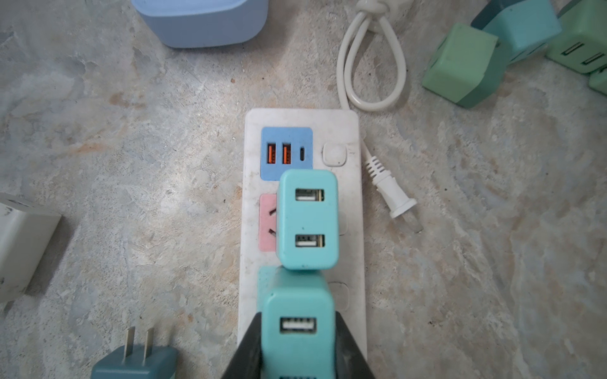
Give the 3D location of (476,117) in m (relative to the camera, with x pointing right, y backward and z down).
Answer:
(0.164, -0.191, -0.070)

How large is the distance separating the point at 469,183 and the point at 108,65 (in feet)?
1.070

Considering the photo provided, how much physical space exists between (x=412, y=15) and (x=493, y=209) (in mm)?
182

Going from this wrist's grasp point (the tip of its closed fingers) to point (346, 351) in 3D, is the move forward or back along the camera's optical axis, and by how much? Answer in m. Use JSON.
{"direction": "back", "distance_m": 0.031}

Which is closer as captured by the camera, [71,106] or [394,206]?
[394,206]

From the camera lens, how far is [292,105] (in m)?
0.187

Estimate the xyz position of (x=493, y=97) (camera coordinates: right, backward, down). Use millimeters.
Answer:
(181, -194, -88)

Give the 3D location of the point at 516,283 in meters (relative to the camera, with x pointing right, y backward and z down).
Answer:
(0.181, -0.173, 0.062)

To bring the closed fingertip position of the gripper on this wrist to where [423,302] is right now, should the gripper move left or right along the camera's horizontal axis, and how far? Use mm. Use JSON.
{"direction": "right", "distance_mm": 102}

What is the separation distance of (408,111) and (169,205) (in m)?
0.219

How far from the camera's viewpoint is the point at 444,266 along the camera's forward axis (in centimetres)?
17.2

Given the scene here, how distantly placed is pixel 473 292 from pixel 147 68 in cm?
32.4

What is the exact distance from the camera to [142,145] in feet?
0.580

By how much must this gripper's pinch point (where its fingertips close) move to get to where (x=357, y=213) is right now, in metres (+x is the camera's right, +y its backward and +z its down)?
(0.043, -0.054, -0.042)

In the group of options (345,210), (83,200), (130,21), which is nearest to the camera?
(345,210)

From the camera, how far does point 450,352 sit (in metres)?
0.164

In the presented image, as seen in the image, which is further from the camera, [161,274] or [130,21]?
[130,21]

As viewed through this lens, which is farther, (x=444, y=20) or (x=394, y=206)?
(x=444, y=20)

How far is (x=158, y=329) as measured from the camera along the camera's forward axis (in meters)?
0.160

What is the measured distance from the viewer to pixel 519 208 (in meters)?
0.181

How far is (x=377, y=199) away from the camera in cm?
17.8

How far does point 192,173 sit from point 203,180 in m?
0.011

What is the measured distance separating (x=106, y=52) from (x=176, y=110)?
79 millimetres

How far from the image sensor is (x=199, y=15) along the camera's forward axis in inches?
6.12

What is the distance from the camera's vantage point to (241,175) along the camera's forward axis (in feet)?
0.583

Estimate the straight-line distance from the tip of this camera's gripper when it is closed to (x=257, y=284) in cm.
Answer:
4.8

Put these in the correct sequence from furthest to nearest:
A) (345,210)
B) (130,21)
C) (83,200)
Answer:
(130,21), (83,200), (345,210)
